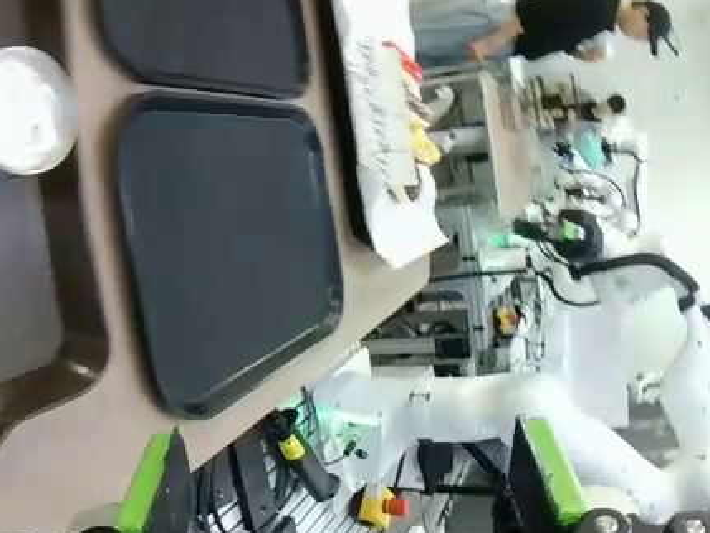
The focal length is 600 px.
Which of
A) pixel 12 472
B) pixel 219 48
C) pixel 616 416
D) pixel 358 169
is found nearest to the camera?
pixel 12 472

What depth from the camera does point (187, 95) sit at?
0.488 metres

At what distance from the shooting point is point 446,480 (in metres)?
3.123

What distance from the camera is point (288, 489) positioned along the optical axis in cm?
86.7

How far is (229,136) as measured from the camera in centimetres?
54.4

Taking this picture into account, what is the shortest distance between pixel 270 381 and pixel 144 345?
0.596 feet

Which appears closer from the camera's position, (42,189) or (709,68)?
(42,189)

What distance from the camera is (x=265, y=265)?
0.590 metres

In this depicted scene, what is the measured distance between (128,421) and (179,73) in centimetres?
28.8

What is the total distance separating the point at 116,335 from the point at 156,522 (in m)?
0.303

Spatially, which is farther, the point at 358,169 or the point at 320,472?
the point at 320,472

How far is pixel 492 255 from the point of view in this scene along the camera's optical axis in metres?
2.706

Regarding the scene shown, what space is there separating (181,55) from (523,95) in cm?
303.3

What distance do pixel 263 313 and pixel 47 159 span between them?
14.80 inches

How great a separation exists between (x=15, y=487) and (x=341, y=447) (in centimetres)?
72.8

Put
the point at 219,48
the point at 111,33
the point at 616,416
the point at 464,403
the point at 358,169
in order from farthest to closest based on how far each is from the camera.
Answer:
1. the point at 616,416
2. the point at 464,403
3. the point at 358,169
4. the point at 219,48
5. the point at 111,33

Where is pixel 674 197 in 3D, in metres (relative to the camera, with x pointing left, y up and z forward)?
(-2.385, 0.492, 4.027)

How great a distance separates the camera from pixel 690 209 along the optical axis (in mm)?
3981

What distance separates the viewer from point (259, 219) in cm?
58.4

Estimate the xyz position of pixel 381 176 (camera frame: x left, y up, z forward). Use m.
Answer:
(-0.035, 0.117, 0.777)

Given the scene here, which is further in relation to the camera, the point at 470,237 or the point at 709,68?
the point at 709,68

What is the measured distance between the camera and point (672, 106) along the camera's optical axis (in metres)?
3.890

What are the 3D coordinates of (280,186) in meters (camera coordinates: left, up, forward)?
(0.078, 0.084, 0.625)
